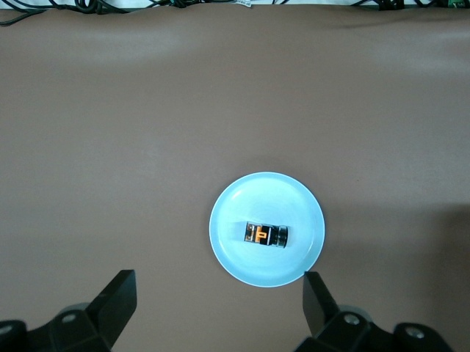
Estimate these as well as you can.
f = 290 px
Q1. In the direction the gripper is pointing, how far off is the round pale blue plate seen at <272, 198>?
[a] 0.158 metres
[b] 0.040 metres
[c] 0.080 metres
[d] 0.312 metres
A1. [d]

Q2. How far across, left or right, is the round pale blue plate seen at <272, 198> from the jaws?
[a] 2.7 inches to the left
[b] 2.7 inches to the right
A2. [b]

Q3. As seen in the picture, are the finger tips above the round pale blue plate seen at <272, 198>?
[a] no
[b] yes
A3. [a]

